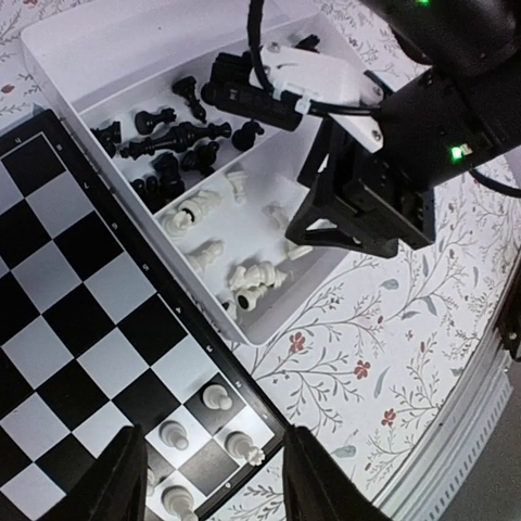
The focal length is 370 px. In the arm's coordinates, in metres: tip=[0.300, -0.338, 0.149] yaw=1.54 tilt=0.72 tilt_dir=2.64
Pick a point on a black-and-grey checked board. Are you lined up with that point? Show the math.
Black-and-grey checked board: pixel (33, 330)
Where the gripper would land, going straight down: (138, 378)
Error right in the image ~ -0.063 m
Error up in the image ~ 0.027 m
Image right, in the arm's axes = (cos(yaw), sin(yaw)) = (cos(1.54), sin(1.54)) = (0.031, 1.000)
Image up, in the arm's axes = (-sin(yaw), cos(yaw)) = (-1.000, 0.031)
Move = error right * image right + error up * image up = -0.063 * (0.031, 1.000) + 0.027 * (-1.000, 0.031) = (-0.029, -0.062) m
Target = tip + move = (0.300, -0.338) + (-0.029, -0.062) = (0.271, -0.400) m
Length of the move = sqrt((-0.029)**2 + (-0.062)**2) = 0.068 m
Lined up (within 0.02 m)? 0.068 >= 0.02, so no
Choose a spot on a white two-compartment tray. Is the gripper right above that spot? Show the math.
White two-compartment tray: pixel (106, 59)
Where the gripper would land, going straight down: (138, 378)
Error right in the image ~ -0.035 m
Error up in the image ~ 0.227 m
Image right, in the arm's axes = (cos(yaw), sin(yaw)) = (cos(1.54), sin(1.54)) = (0.031, 1.000)
Image up, in the arm's axes = (-sin(yaw), cos(yaw)) = (-1.000, 0.031)
Move = error right * image right + error up * image up = -0.035 * (0.031, 1.000) + 0.227 * (-1.000, 0.031) = (-0.228, -0.028) m
Target = tip + move = (0.300, -0.338) + (-0.228, -0.028) = (0.072, -0.366) m
Length of the move = sqrt((-0.228)**2 + (-0.028)**2) = 0.230 m
Lined up (within 0.02 m)? 0.230 >= 0.02, so no
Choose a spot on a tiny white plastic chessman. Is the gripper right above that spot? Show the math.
Tiny white plastic chessman: pixel (240, 445)
Where the gripper would land, going straight down: (138, 378)
Error right in the image ~ 0.063 m
Error up in the image ~ -0.046 m
Image right, in the arm's axes = (cos(yaw), sin(yaw)) = (cos(1.54), sin(1.54)) = (0.031, 1.000)
Image up, in the arm's axes = (-sin(yaw), cos(yaw)) = (-1.000, 0.031)
Move = error right * image right + error up * image up = 0.063 * (0.031, 1.000) + (-0.046) * (-1.000, 0.031) = (0.048, 0.062) m
Target = tip + move = (0.300, -0.338) + (0.048, 0.062) = (0.348, -0.276) m
Length of the move = sqrt(0.048**2 + 0.062**2) = 0.078 m
Lined up (within 0.02 m)? 0.078 >= 0.02, so no
